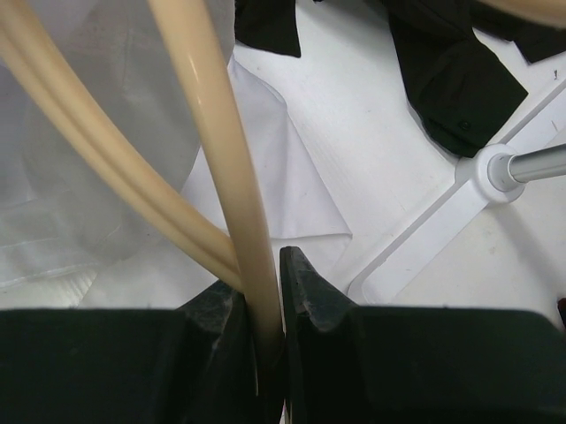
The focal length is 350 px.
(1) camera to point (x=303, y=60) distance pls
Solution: Around 323 millimeters
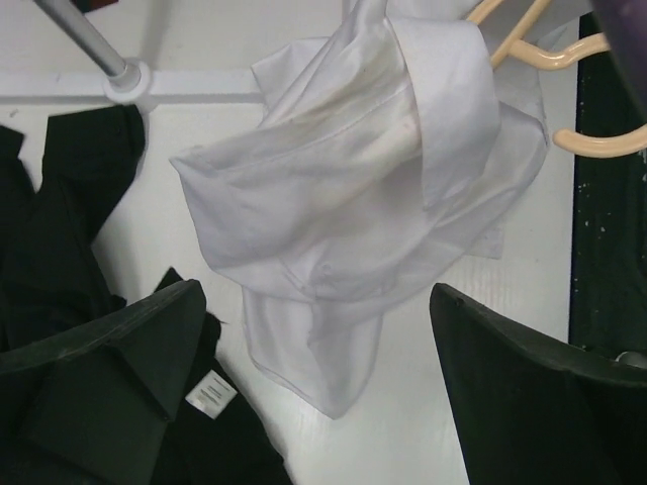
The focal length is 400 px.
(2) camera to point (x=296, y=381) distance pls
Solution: Around 370 millimeters
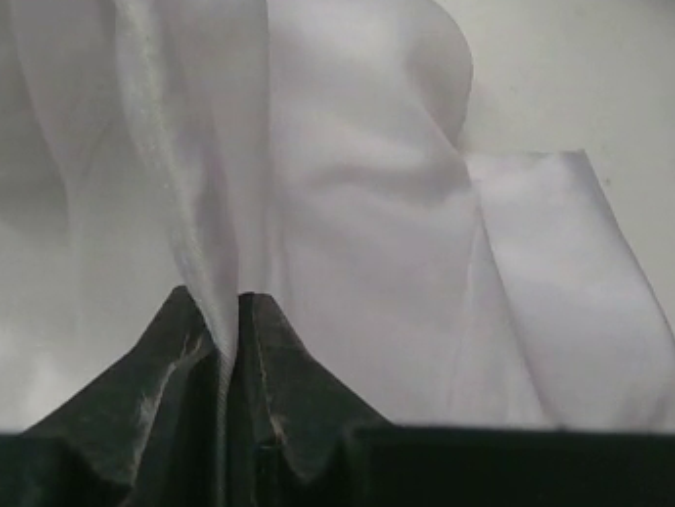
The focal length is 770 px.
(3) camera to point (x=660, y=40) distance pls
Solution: Around 296 millimeters
